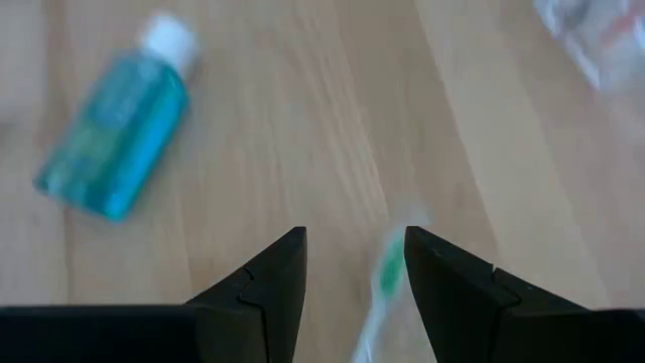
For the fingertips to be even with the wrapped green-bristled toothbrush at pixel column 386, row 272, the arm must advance 2.9 cm.
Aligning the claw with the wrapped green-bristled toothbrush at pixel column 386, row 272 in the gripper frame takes 1.8 cm to the right and 3.5 cm down.
